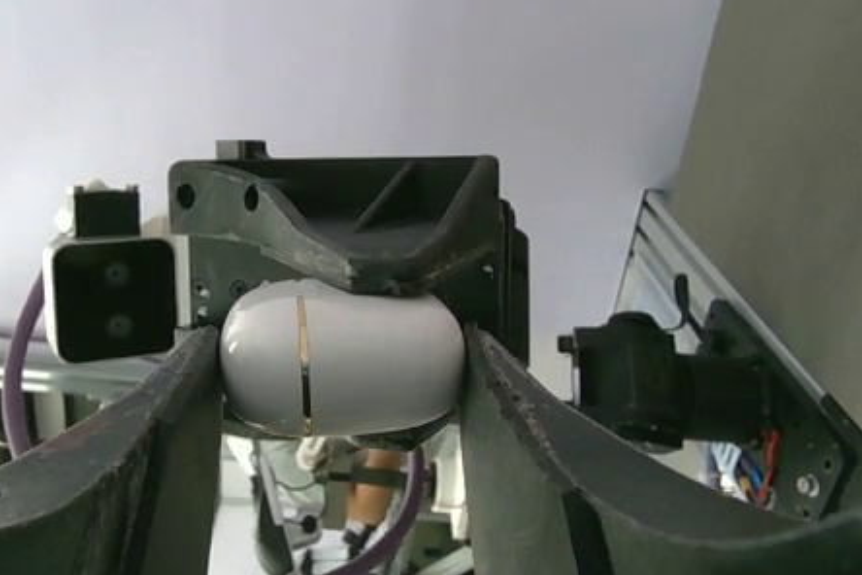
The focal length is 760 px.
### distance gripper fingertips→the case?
0.020 metres.

